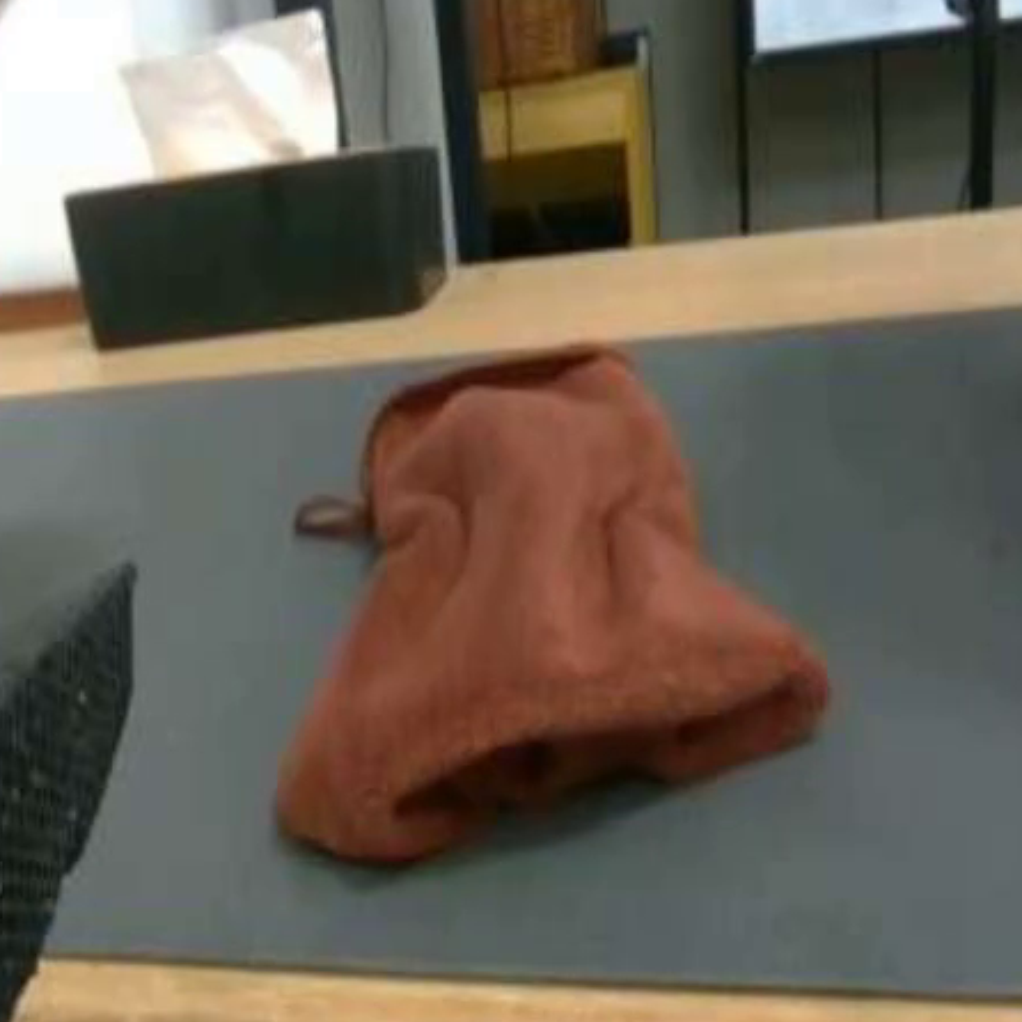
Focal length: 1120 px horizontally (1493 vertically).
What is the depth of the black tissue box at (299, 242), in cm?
76.1
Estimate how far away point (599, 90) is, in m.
2.451
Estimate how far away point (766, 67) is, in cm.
254.2
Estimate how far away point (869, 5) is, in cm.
235.4
